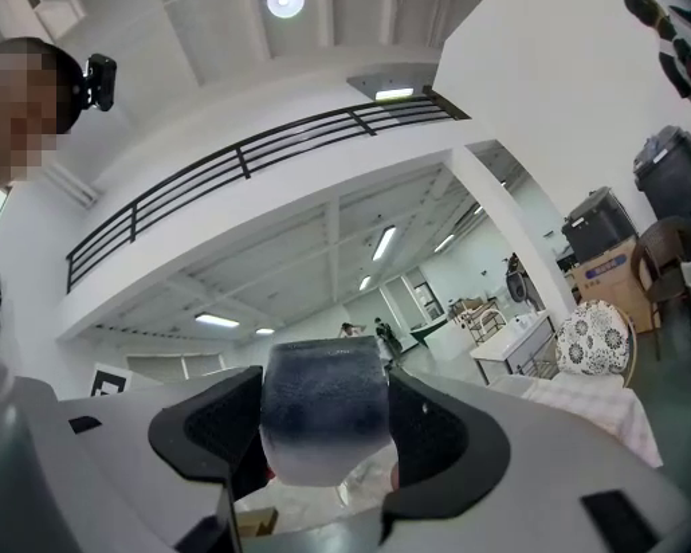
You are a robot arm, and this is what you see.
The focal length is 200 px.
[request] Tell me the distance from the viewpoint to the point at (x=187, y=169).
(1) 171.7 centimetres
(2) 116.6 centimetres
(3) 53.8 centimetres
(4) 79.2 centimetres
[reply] (1) 171.7 centimetres
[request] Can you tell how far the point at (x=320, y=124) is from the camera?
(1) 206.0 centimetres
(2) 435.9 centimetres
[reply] (1) 206.0 centimetres
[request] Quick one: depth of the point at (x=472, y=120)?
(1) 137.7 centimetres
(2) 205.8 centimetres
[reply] (2) 205.8 centimetres
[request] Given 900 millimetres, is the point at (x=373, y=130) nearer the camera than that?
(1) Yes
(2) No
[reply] (2) No
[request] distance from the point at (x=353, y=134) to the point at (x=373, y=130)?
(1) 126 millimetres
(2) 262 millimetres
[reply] (2) 262 millimetres
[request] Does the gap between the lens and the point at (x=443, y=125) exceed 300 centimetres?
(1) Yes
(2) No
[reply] (2) No
